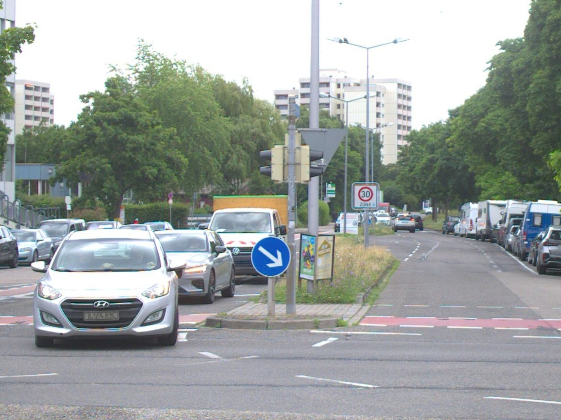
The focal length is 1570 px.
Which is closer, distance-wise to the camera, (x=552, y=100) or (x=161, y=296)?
(x=161, y=296)

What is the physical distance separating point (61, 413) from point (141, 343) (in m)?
7.72

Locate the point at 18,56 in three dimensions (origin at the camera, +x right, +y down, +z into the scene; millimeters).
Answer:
(-5575, -3237, 33557)

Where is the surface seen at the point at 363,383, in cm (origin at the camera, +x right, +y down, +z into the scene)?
(78, 161, 1469)

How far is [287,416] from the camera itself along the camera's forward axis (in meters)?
11.7

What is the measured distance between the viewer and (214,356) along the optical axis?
17847 mm

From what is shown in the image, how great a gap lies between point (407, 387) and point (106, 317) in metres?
5.98

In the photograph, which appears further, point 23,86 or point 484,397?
point 23,86

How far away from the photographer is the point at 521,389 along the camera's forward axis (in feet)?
46.1

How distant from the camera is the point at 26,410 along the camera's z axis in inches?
477

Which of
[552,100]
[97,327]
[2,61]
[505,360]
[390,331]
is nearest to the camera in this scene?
[505,360]

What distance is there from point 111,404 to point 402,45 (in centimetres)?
5094

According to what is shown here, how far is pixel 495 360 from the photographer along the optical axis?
17366mm

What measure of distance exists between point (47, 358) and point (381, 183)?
3879cm

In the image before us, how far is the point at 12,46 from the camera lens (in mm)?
33836

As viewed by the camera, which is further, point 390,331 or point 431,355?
point 390,331

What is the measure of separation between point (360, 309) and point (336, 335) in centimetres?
584

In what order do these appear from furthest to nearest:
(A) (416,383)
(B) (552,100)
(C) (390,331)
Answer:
(B) (552,100), (C) (390,331), (A) (416,383)

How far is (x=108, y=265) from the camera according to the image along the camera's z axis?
20303mm

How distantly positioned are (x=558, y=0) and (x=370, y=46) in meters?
17.8

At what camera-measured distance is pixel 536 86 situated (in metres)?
47.8

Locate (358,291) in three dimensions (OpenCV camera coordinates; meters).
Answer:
(1.53, 1.61, 30.89)

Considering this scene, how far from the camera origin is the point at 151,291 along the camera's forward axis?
64.0 ft
